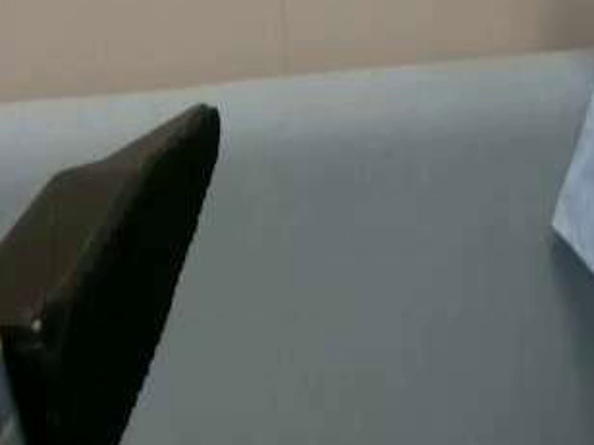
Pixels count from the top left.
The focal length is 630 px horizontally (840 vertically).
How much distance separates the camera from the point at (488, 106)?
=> 55.9 cm
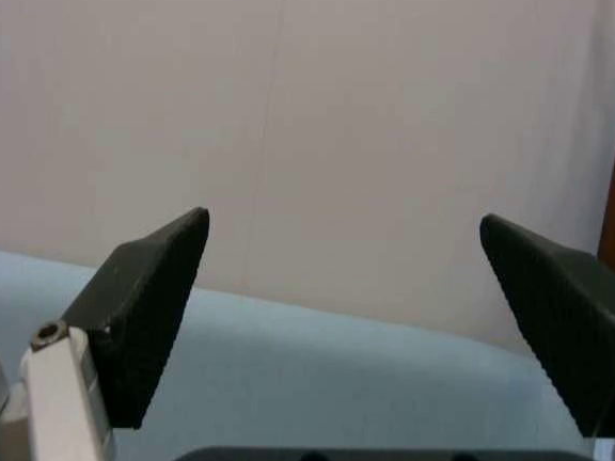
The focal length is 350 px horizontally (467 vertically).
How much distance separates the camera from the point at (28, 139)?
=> 54.6 cm
